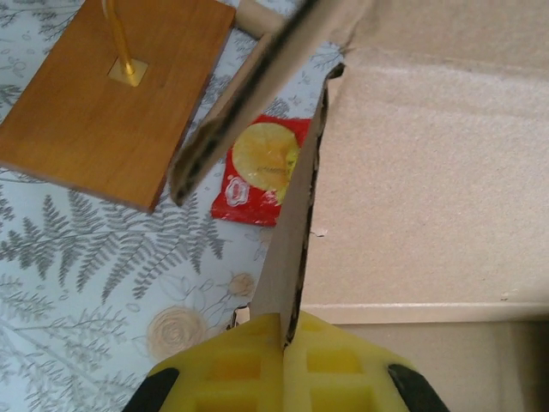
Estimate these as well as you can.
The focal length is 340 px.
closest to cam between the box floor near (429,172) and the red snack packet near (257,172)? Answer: The box floor.
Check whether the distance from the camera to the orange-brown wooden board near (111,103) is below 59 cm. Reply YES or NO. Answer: YES.
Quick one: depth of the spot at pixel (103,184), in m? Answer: 0.239 m.
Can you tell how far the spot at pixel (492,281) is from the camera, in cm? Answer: 21.8 cm.
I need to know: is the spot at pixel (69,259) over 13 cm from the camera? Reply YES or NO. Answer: YES.
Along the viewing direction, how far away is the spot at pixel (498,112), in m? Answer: 0.109 m.
